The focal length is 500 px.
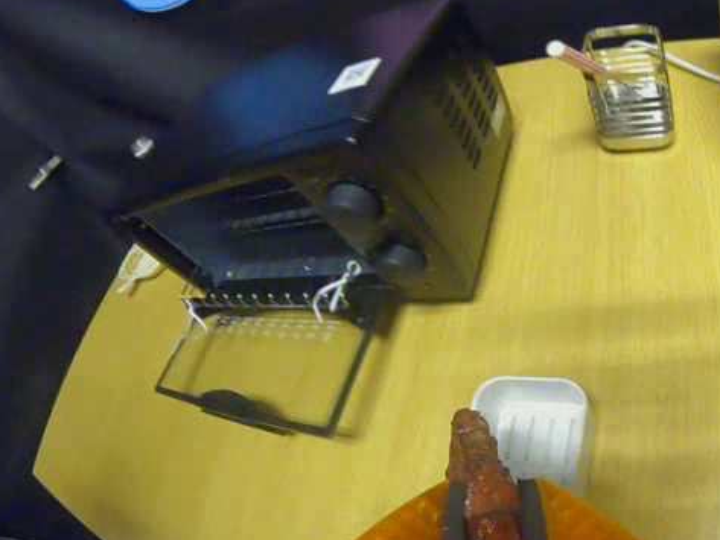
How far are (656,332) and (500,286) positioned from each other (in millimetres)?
135

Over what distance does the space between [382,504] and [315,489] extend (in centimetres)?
6.6

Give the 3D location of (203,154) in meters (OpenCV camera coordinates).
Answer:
(-0.129, -0.104, 0.376)

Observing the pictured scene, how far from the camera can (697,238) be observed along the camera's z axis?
0.31 m

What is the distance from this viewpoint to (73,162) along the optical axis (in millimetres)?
1036

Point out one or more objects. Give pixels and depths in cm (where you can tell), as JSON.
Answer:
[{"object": "small white tray", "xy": [539, 422], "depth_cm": 28.3}, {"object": "black toaster oven", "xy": [352, 158], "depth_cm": 28.4}, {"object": "small metal wire basket", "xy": [630, 90]}]

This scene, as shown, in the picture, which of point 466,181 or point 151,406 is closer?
point 466,181

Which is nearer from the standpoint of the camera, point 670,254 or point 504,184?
point 670,254

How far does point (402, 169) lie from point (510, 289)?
0.495 feet

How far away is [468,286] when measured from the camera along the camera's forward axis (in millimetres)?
375

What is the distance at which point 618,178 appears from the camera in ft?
1.29

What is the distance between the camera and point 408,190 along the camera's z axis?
309mm

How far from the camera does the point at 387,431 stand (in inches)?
14.27

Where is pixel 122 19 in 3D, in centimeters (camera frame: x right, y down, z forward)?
(-50.6, -54.7, 77.4)

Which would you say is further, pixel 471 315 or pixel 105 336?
pixel 105 336

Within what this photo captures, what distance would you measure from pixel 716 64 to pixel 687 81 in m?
0.06

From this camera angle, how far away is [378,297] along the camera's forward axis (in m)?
0.40

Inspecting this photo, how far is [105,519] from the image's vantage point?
20.19 inches
